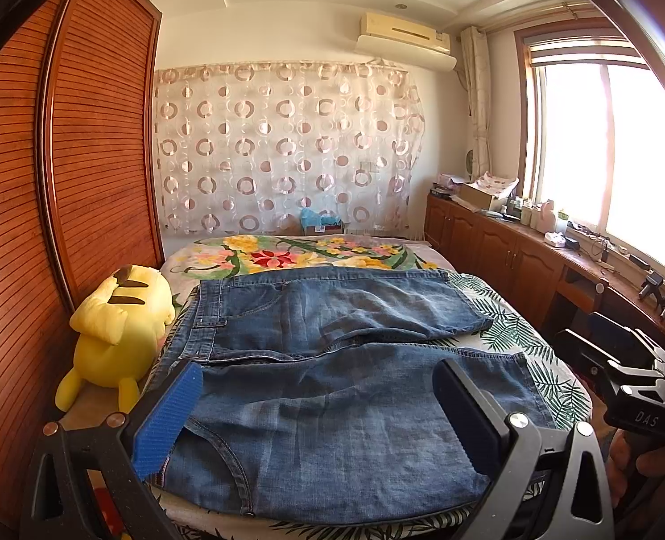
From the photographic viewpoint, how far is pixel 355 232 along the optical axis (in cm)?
229.3

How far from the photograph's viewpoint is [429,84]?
189.8 cm

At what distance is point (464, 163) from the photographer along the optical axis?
7.295 feet

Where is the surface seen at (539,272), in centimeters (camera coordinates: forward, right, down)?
(121.0, 114.7, -0.7)

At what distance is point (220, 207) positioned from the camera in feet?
6.625

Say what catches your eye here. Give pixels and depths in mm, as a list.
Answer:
- curtain (278, 147): 1936 mm
- pants (323, 379): 304 mm
- floral bed (528, 338): 415 mm

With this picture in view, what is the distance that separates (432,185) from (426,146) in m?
0.351

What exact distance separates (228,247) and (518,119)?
7.235ft

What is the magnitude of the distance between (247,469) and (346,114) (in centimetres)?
223.3

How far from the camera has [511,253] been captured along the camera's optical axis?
1.422 meters

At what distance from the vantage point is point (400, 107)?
6.388 ft

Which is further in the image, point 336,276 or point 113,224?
point 113,224

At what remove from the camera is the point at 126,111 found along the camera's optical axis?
0.743 metres

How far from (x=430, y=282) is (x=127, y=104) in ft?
4.126

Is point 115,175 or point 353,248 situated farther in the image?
point 353,248

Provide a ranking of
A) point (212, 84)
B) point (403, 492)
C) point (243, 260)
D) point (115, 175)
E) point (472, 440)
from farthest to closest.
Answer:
point (212, 84) > point (243, 260) > point (115, 175) > point (403, 492) > point (472, 440)

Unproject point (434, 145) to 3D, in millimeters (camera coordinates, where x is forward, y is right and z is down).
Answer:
(2124, 893, -1092)

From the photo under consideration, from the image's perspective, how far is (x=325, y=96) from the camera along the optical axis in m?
1.839
